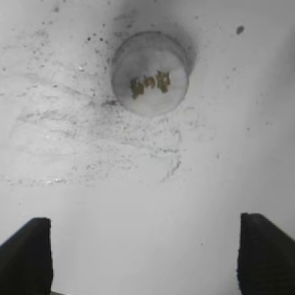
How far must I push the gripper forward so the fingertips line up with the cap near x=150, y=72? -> ~4 centimeters
